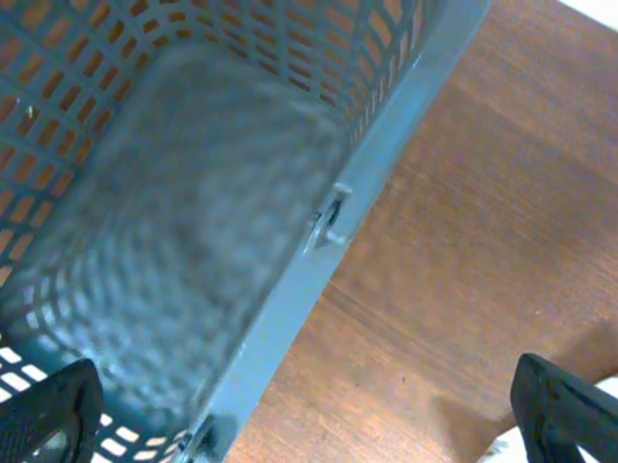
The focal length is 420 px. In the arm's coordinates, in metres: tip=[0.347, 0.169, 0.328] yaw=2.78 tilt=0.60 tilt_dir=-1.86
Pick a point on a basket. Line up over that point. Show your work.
Basket: pixel (149, 143)
Where the gripper would land: (324, 312)
Error right in the image ≈ -0.179 m
Error up in the image ≈ 0.169 m
Image right, in the arm's axes = (cos(yaw), sin(yaw)) = (cos(2.78), sin(2.78)) = (-0.935, 0.354)
Image up, in the arm's axes = (-sin(yaw), cos(yaw)) = (-0.354, -0.935)
Move = error right × image right + error up × image up = -0.179 × (-0.935, 0.354) + 0.169 × (-0.354, -0.935) = (0.108, -0.221) m
Target = tip + move = (0.347, 0.169) + (0.108, -0.221) = (0.455, -0.052) m
Length of the move = √(0.108² + (-0.221)²) = 0.246 m
Lined up before moving (within 0.02 m)? 0.246 ≥ 0.02, so no
